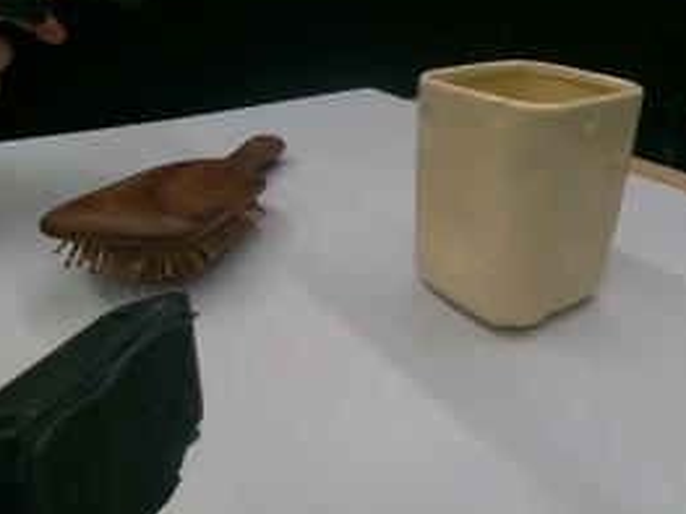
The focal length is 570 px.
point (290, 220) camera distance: 39cm
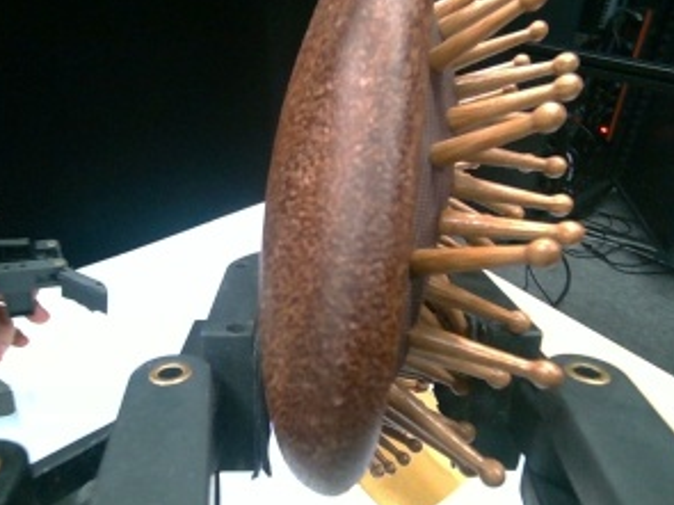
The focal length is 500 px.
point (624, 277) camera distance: 170cm
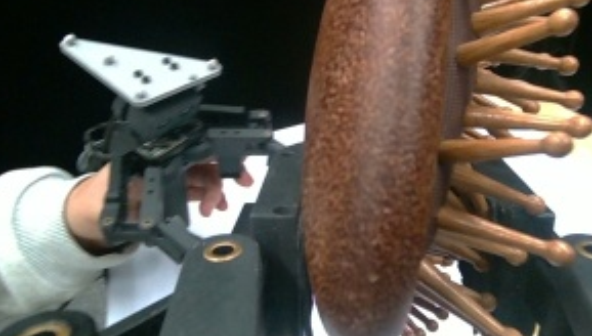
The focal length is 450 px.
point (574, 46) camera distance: 129cm
